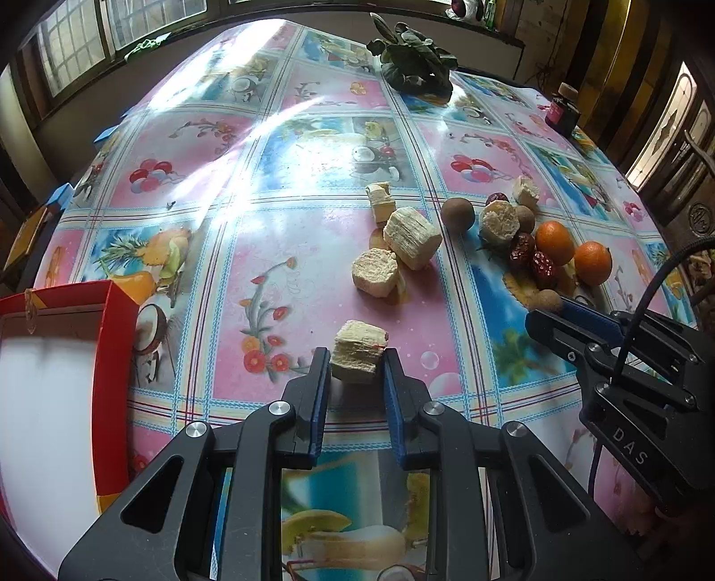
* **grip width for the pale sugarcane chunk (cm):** 1.9
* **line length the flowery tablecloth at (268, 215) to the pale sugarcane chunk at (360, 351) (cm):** 11.7
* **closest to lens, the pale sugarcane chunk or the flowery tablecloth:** pale sugarcane chunk
